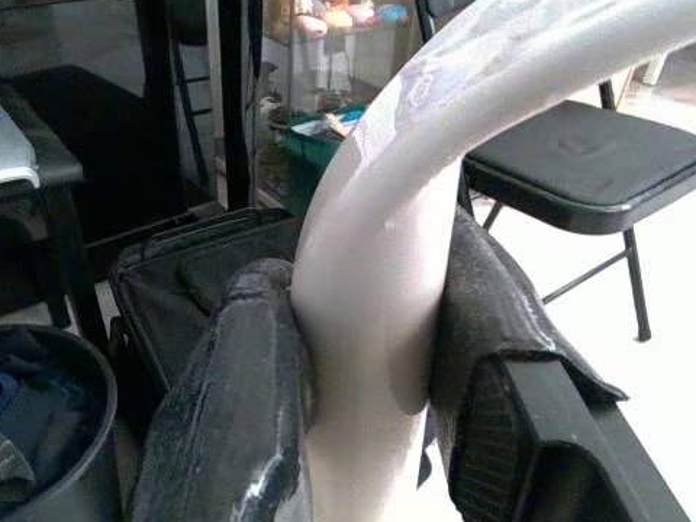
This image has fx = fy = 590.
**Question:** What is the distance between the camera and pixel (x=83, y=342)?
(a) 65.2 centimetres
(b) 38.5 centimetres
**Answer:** a

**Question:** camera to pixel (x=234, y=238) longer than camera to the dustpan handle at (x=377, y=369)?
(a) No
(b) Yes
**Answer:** b

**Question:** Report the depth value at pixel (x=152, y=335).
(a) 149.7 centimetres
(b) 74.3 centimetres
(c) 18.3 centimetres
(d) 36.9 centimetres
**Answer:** b

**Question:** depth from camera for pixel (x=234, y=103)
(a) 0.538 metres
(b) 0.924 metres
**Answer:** b

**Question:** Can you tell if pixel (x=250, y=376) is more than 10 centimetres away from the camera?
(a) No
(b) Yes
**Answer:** a

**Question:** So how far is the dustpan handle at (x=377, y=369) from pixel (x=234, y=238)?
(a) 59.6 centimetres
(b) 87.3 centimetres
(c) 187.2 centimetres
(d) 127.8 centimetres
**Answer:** b

